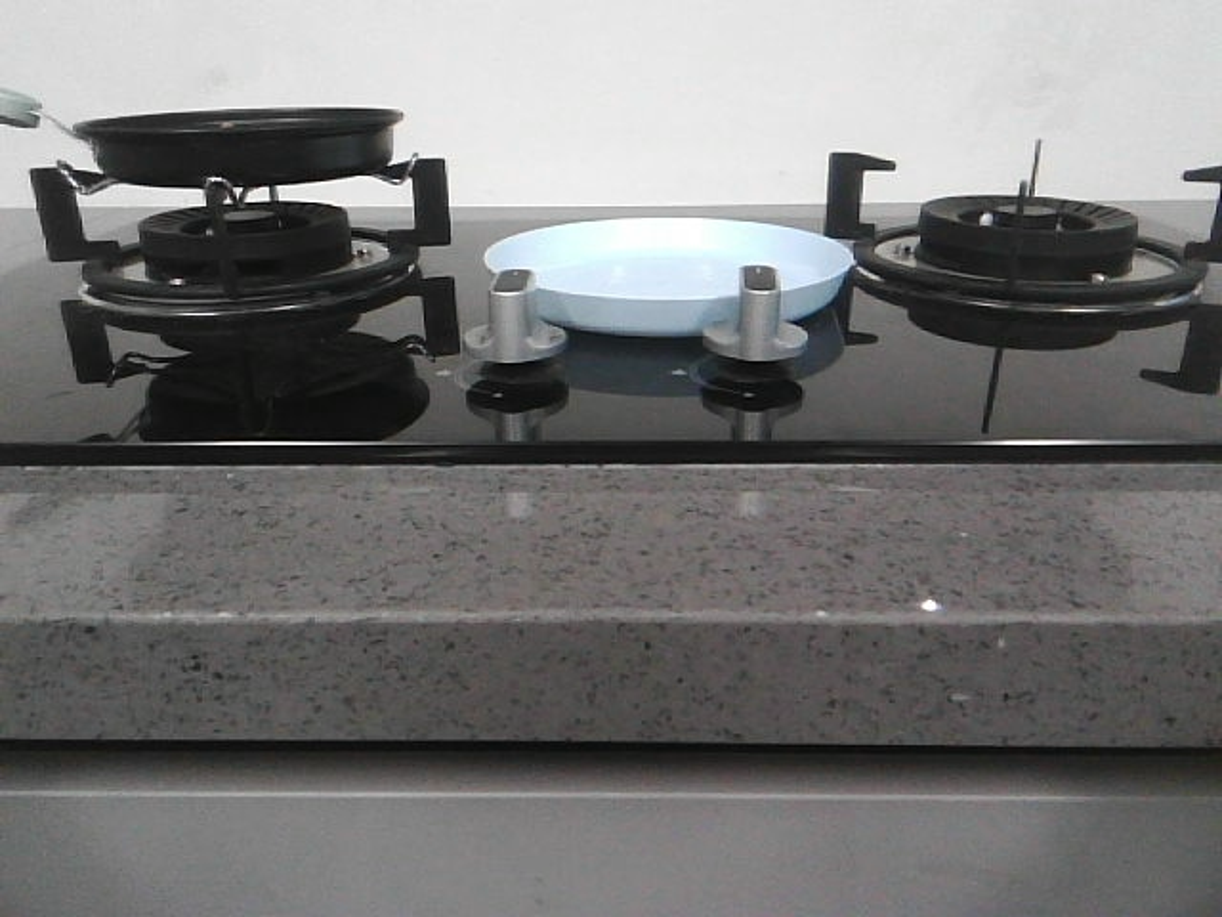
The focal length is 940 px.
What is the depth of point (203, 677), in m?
0.243
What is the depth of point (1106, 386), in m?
0.835
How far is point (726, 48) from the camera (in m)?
0.741
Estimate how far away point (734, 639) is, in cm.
23.5
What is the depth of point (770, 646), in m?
0.236
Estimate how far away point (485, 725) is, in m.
0.247
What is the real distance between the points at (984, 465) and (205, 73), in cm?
70.7
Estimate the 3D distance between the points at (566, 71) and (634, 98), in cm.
5.9
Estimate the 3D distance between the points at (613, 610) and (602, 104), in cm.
61.6
